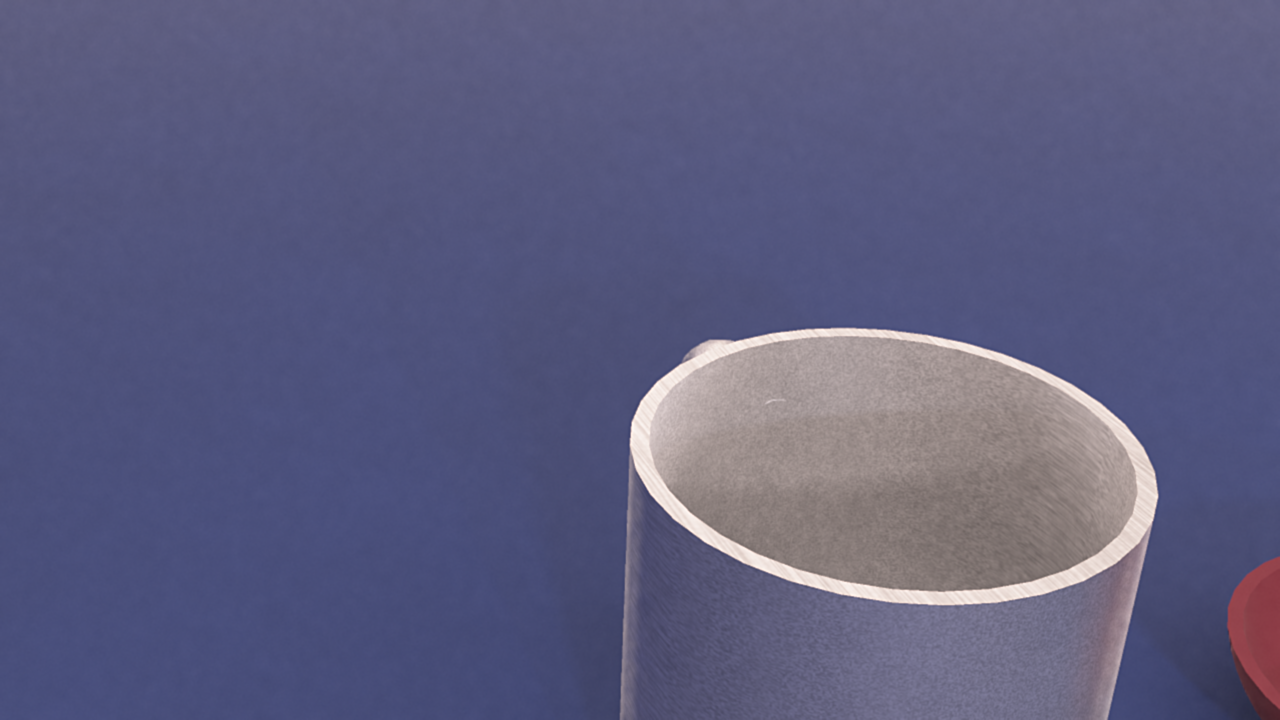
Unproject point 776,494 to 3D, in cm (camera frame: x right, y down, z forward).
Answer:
(2.6, 2.6, 29.5)

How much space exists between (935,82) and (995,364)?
438mm

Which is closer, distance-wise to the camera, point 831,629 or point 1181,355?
point 831,629

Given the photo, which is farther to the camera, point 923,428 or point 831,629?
point 923,428

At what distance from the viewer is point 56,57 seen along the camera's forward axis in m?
0.678

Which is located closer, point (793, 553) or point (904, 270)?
point (793, 553)

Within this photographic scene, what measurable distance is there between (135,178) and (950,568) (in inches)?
14.59

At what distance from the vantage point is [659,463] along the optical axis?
0.265 metres

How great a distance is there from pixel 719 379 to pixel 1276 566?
5.40 inches

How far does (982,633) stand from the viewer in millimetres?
215

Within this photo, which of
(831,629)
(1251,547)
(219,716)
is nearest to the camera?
(831,629)

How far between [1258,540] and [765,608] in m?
0.208

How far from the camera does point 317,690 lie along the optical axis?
0.318m

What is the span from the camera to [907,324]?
0.476 metres

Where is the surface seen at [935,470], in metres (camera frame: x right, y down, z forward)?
(0.056, 0.021, 0.291)

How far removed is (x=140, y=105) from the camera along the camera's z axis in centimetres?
62.7

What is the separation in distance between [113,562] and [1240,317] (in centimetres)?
34.3

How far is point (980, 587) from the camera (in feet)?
0.969

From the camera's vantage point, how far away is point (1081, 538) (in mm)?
268

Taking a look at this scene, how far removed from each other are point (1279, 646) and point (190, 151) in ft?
1.387

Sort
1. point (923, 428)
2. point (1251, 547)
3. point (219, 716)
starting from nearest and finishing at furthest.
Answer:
1. point (923, 428)
2. point (219, 716)
3. point (1251, 547)

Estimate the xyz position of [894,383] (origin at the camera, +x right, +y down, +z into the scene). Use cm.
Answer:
(4.7, 0.4, 28.6)

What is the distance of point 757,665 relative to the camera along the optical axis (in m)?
0.225
